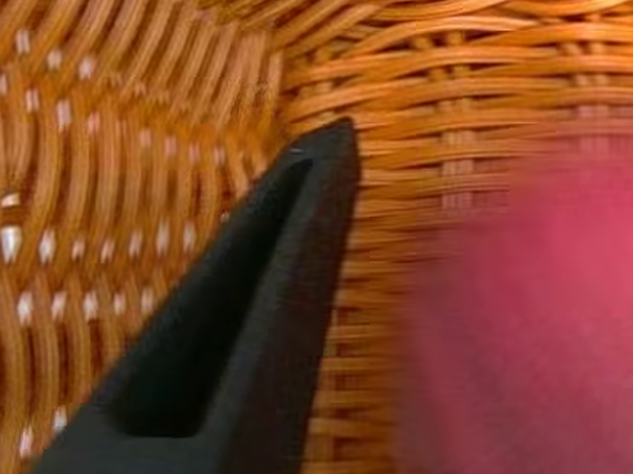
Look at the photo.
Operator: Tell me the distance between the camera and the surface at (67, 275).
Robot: Its depth is about 14.1 centimetres.
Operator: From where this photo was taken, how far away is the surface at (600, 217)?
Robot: 11.0 centimetres, roughly.
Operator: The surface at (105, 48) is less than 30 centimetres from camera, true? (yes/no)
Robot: Yes.
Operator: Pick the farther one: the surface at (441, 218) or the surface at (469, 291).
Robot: The surface at (441, 218) is the more distant one.
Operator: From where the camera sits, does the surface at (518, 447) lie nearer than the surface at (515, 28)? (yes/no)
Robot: Yes.
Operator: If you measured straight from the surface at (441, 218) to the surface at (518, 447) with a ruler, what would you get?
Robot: Approximately 6.6 centimetres.
